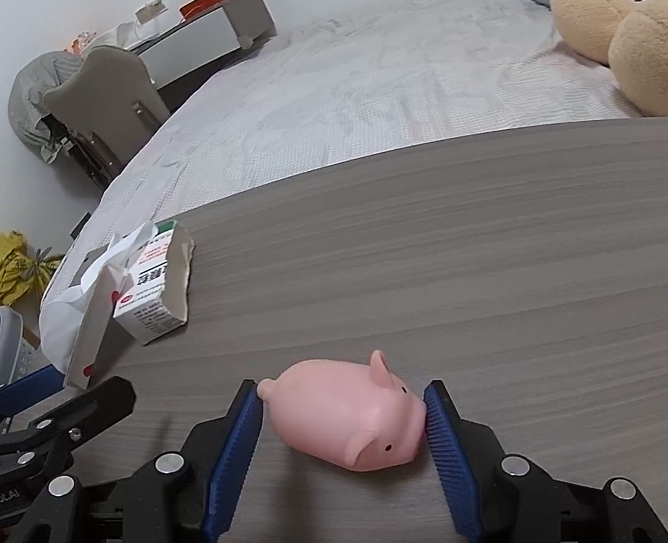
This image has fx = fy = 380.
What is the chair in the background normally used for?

It is normally used for sitting on.

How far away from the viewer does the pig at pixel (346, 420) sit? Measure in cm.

From the look of it, the pig at pixel (346, 420) is 9.7 cm from the camera.

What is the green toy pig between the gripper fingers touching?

The toy pig is pink, not green, and it is touching the gripper's blue pads.

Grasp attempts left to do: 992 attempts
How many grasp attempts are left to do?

992 attempts

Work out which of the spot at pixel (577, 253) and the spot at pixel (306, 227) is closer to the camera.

From the camera's viewpoint, the closer of the spot at pixel (577, 253) and the spot at pixel (306, 227) is the spot at pixel (577, 253).

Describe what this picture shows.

A gripper with blue-padded fingers holds a small pink toy pig over a grey wood-grain surface, with a small white box to the left and a white-covered bed and a chair behind.

